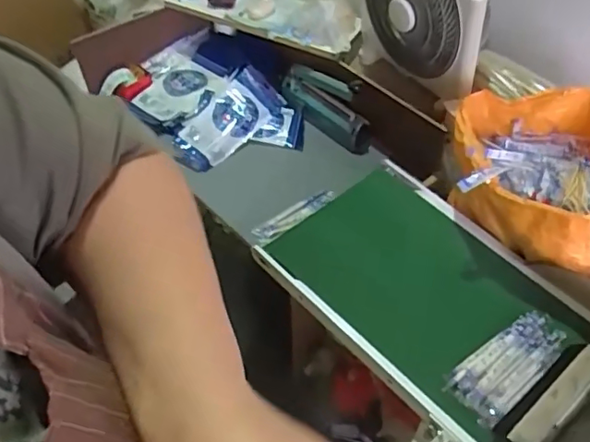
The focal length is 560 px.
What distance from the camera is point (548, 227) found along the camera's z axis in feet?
3.488

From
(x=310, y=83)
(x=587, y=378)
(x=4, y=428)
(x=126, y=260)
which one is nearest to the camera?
(x=4, y=428)

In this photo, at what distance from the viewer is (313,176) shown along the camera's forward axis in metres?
1.530

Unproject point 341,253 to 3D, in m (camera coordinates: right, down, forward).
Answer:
(0.110, 0.076, 1.323)

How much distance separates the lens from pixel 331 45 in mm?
1537

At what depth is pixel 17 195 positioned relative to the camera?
0.882ft

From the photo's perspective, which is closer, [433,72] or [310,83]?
[433,72]

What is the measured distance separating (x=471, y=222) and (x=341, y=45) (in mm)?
631

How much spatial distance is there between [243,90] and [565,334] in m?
1.045

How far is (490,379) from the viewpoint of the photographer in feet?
3.289

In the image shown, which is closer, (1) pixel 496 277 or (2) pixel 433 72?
(1) pixel 496 277

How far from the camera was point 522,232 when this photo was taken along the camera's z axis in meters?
1.114

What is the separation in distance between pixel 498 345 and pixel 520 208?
270 mm

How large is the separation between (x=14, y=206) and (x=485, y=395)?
917 mm

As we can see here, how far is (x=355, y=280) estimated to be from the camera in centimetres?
128.1

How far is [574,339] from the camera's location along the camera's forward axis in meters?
1.047

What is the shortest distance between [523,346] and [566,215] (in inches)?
10.33

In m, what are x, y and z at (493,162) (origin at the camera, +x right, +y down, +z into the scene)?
(0.403, -0.118, 1.122)

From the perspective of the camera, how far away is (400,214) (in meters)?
1.350

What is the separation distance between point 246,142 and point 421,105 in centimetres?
48.2

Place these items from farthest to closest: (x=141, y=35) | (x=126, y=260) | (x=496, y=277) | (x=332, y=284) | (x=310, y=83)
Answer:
(x=141, y=35), (x=310, y=83), (x=332, y=284), (x=496, y=277), (x=126, y=260)

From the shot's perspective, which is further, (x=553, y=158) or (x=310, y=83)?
(x=310, y=83)

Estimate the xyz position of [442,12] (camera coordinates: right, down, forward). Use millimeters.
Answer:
(333, -467, 1272)
